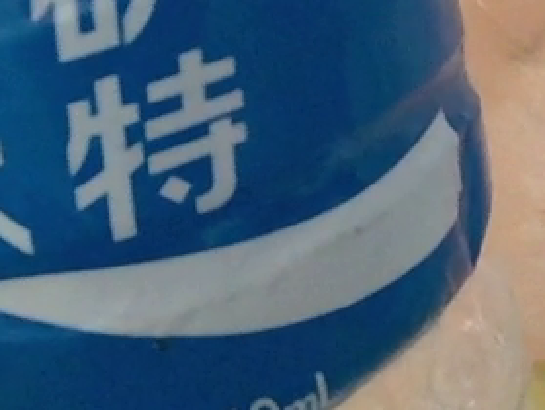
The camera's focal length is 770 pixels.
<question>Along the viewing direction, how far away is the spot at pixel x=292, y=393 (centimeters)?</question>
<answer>6.5 cm</answer>
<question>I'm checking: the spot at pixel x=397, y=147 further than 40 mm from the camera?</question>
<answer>yep</answer>
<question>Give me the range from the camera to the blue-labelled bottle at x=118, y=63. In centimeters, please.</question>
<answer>5.4 cm</answer>
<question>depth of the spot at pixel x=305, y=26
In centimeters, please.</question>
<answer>6.0 cm</answer>
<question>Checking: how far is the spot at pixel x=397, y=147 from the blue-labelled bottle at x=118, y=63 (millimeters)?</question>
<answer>26 mm</answer>
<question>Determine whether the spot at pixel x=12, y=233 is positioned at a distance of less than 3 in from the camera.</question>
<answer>yep</answer>
